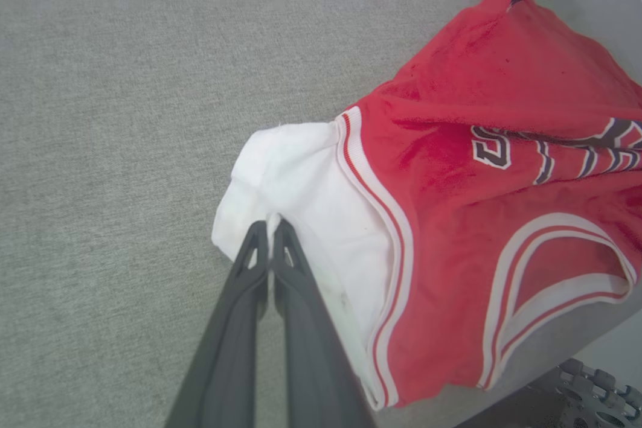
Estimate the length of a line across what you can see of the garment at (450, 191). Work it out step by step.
Real span ≈ 18.6 cm
Edge pixels: (380, 85), (540, 326)
Apparent span = sqrt((540 - 380)^2 + (326 - 85)^2) = 289 px
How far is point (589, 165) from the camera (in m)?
0.18
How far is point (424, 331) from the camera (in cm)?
15.5
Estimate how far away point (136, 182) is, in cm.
15.6
